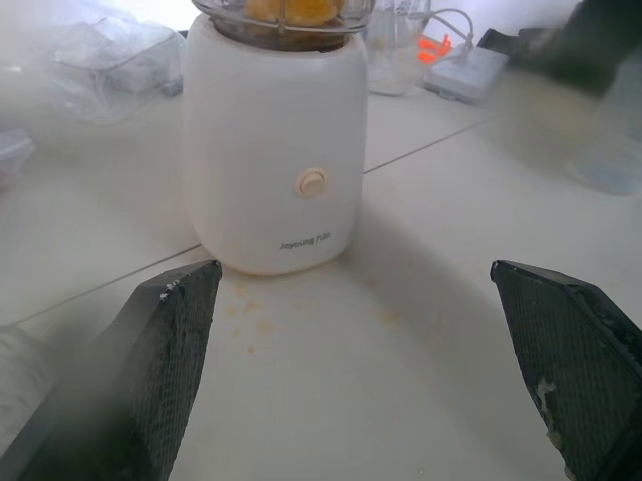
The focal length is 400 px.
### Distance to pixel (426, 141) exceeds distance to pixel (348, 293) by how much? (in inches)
7.1

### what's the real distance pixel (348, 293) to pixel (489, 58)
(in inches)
21.0

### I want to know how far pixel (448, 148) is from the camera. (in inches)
18.0

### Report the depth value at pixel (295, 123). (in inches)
8.5

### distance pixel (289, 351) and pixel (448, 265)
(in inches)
5.9

